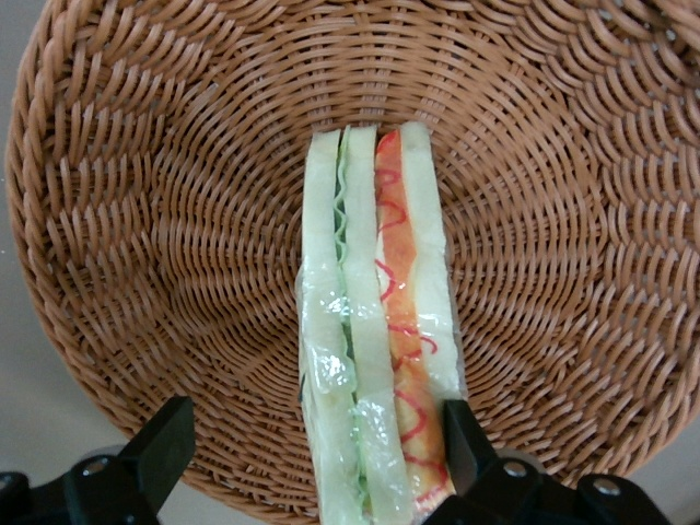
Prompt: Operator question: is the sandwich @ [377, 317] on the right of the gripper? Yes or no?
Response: yes

